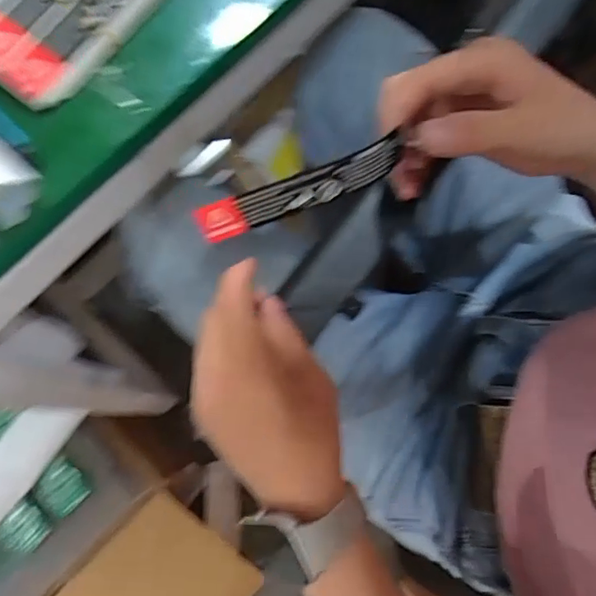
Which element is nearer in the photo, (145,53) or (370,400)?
(145,53)

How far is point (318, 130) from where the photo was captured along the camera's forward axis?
529 mm

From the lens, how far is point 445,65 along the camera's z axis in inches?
10.74

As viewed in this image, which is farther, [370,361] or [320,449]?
[370,361]

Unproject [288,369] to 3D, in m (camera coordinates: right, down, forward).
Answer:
(-0.005, 0.039, 0.291)

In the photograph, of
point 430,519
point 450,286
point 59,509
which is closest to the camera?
point 430,519

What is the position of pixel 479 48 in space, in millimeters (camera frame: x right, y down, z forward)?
(92, -127, 270)

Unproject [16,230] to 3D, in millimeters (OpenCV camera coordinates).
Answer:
(-148, -36, 278)

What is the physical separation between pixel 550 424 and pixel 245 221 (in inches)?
8.15

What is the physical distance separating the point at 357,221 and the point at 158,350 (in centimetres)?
75.8

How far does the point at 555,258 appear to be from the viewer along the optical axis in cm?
44.6

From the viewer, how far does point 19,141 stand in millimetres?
280

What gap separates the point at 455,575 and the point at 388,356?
0.179 meters

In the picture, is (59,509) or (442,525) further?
(59,509)

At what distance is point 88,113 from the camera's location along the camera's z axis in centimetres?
29.4

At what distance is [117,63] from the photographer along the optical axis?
0.988 ft

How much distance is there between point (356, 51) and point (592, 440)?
15.02 inches

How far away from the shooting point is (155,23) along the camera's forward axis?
30.7cm

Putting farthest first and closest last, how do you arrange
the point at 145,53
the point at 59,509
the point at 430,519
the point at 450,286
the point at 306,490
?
1. the point at 59,509
2. the point at 450,286
3. the point at 430,519
4. the point at 145,53
5. the point at 306,490

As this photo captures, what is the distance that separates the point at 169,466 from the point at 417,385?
0.528m

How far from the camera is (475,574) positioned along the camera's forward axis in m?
0.413

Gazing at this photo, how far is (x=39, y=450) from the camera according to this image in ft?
2.341

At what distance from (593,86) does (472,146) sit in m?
1.297
